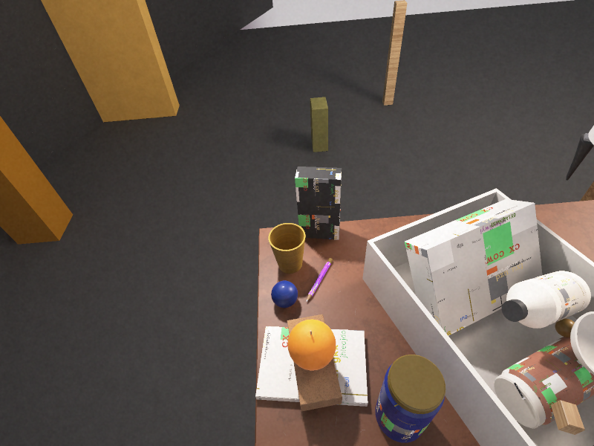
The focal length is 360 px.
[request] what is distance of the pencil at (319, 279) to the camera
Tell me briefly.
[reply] 0.73 m or so.
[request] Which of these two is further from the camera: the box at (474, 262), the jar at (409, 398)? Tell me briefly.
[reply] The box, it's more distant.
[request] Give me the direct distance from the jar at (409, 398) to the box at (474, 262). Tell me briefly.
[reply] Roughly 0.27 m.
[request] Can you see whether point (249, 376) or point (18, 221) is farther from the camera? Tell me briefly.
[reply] Point (18, 221), it's more distant.
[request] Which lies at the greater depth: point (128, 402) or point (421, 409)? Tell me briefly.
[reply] The farther one is point (128, 402).
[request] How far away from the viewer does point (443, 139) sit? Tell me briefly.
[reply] 2.64 m or so.
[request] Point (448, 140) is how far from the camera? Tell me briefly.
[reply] Estimated at 2.62 m.
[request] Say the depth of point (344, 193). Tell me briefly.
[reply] Approximately 2.30 m.
